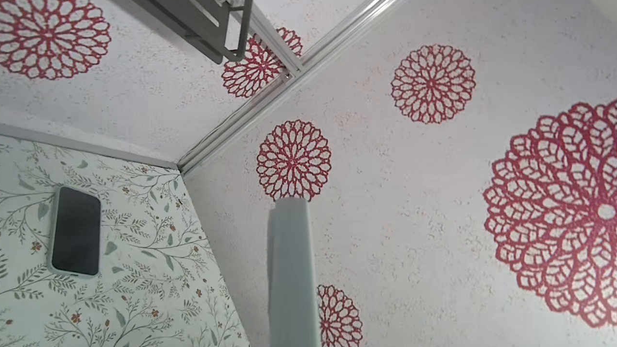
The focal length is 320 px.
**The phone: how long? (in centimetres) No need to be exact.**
14 cm

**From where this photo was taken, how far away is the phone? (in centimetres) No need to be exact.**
53 cm

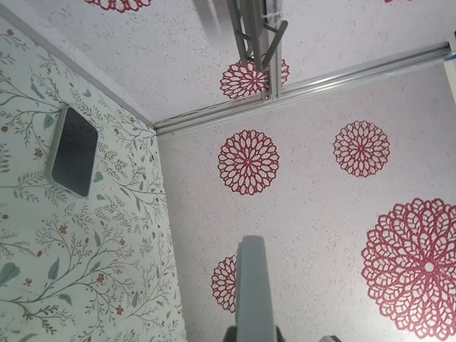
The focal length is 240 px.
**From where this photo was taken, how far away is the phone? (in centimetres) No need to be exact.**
43 cm

